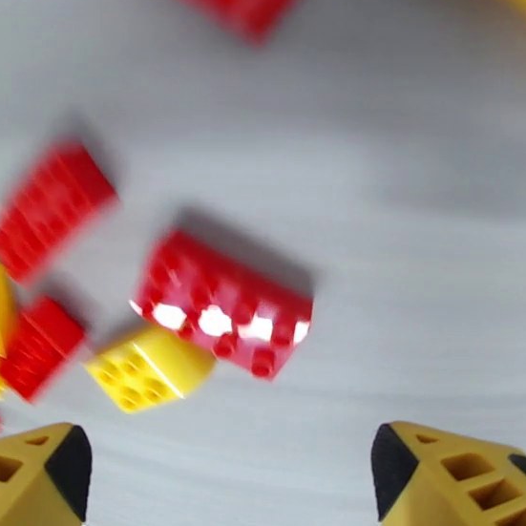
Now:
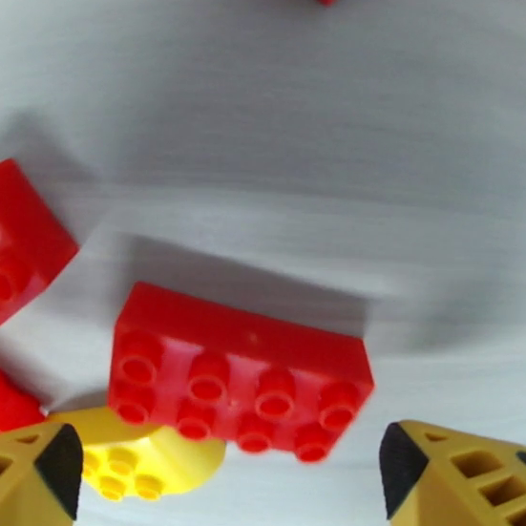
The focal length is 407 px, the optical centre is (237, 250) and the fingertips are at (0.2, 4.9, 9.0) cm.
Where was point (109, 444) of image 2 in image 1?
[129, 349]
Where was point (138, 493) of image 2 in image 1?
[148, 397]
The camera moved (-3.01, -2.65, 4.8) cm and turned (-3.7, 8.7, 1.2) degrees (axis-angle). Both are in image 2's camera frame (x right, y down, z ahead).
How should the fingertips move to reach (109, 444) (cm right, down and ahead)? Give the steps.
Match in image 1: (129, 349)
Lens distortion: too large to triangulate
Depth by eye ~ 10.7 cm
Right of the camera ~ -3.9 cm
Down from the camera ~ 5.9 cm
Offset = (right, down, depth) - fingertips = (-3.9, 5.9, 10.7) - (0.2, 4.9, 9.0) = (-4.1, 1.0, 1.7) cm
If I closed now, would that point be between the fingertips? maybe
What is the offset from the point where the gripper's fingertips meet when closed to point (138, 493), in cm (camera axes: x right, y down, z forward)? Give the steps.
Match in image 1: (148, 397)
Lens distortion: too large to triangulate
Depth by eye ~ 11.3 cm
Right of the camera ~ -3.3 cm
Down from the camera ~ 8.1 cm
Offset = (right, down, depth) - fingertips = (-3.3, 8.1, 11.3) - (0.2, 4.9, 9.0) = (-3.5, 3.2, 2.3) cm
If I closed now, would that point be between the fingertips? no
